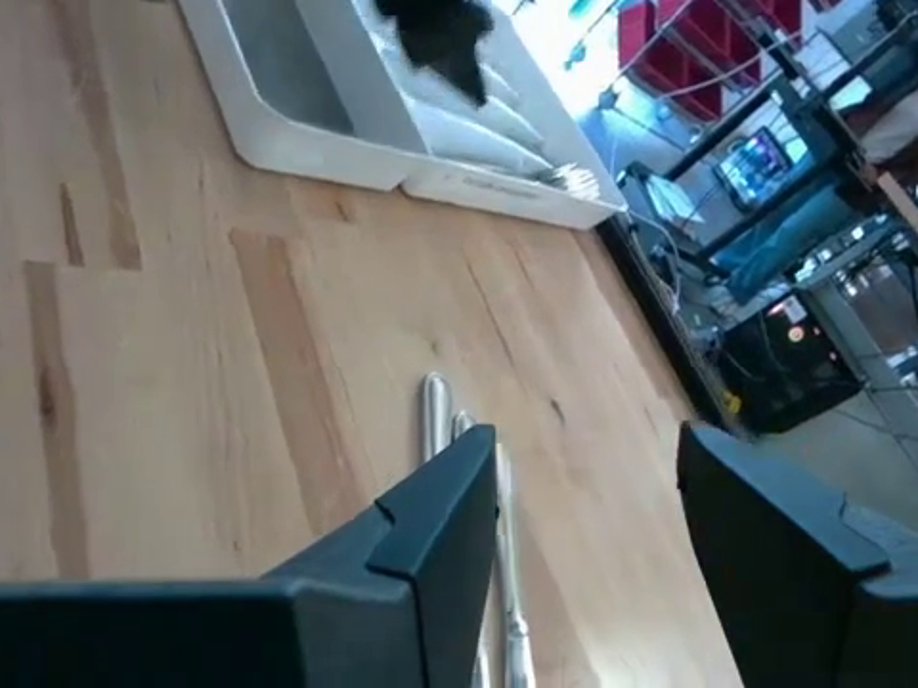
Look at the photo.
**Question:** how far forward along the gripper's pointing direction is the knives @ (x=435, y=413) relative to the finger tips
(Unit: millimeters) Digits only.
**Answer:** 216

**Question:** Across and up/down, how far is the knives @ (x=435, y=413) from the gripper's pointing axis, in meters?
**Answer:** left by 0.069, down by 0.102

